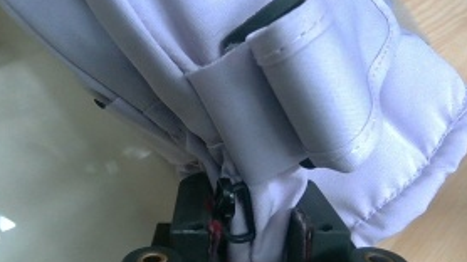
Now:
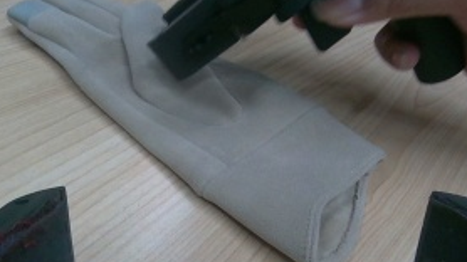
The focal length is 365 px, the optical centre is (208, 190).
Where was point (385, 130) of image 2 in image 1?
hidden
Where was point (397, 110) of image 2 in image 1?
hidden
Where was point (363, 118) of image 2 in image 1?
hidden
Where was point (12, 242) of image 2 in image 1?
on the gripper
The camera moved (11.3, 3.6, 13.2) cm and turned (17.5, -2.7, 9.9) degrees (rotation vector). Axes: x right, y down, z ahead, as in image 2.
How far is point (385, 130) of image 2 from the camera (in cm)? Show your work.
Match in image 1: hidden, so can't triangulate
Estimated depth ≈ 20.8 cm
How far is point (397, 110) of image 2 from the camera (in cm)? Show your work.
Match in image 1: hidden, so can't triangulate
Estimated depth ≈ 22.3 cm
